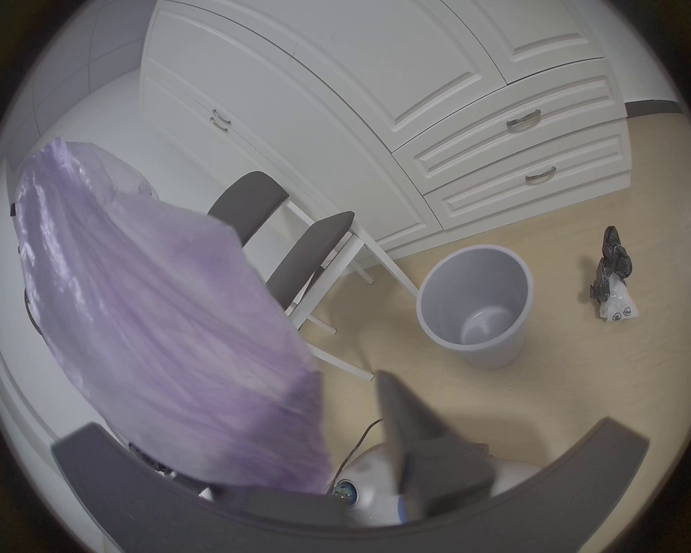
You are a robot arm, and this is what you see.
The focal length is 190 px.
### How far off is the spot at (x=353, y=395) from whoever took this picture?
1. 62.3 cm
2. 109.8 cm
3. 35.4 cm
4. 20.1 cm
1

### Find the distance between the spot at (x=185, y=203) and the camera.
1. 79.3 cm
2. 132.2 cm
1

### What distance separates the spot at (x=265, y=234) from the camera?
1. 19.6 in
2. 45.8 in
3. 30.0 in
2

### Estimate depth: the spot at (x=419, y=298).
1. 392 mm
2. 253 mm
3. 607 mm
1

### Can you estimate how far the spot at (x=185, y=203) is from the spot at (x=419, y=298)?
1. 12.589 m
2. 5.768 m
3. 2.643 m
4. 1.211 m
4

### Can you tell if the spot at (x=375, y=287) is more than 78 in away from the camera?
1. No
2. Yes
1

